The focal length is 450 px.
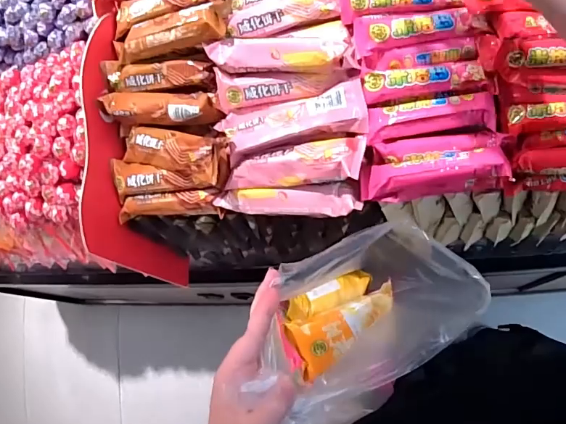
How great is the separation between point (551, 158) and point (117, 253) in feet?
1.481

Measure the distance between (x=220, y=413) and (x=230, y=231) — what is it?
0.225 meters

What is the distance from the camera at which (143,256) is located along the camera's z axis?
0.522 meters

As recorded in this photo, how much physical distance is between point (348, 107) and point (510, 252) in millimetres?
414

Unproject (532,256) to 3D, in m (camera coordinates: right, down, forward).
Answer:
(0.396, 0.067, 0.628)

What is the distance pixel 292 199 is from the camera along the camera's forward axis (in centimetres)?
40.8

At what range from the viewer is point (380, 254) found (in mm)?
781

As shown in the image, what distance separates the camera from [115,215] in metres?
0.462

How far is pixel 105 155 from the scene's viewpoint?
0.448 m

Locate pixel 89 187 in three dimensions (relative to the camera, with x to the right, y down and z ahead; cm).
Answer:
(-19.7, -2.7, 42.3)

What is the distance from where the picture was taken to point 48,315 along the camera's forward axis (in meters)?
1.814

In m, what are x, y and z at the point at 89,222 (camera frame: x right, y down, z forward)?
(-0.198, 0.008, 0.426)

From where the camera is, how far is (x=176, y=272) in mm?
602

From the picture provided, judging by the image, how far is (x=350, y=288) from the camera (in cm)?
52.5

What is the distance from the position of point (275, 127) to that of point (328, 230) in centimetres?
14.8

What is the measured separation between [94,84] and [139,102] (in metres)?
0.059

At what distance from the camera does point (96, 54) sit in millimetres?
426
